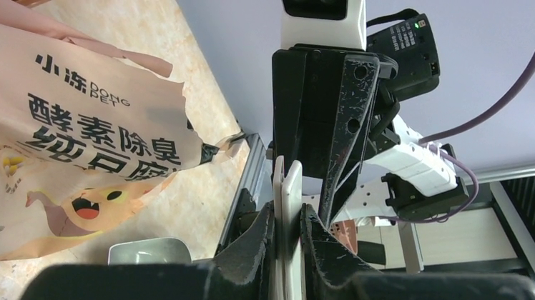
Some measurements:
1. Given the gripper's current pointing direction, how far ahead of the fingertips is the bag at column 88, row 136?
A: 9.1 centimetres
B: 5.6 centimetres
B: 5.6 centimetres
2. Would lining up on the bag mean heading right?
A: No
B: Yes
A: No
